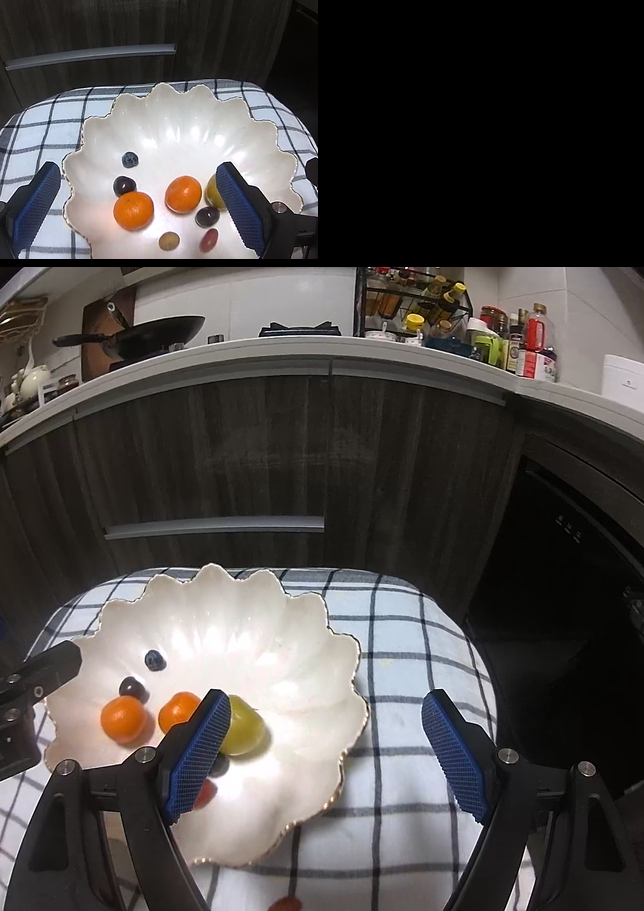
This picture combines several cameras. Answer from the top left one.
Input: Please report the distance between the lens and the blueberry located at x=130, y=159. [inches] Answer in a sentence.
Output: The blueberry located at x=130, y=159 sits about 11.1 inches away.
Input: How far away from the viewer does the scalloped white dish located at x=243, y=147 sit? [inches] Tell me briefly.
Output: Close to 11.8 inches.
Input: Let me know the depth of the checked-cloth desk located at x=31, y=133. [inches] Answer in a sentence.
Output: It's about 12.3 inches away.
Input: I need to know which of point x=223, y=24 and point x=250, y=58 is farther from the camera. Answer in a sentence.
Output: Point x=250, y=58 is further.
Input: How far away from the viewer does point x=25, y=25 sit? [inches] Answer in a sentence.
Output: Its depth is about 18.6 inches.
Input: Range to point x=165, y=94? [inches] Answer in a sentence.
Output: It's about 12.3 inches away.
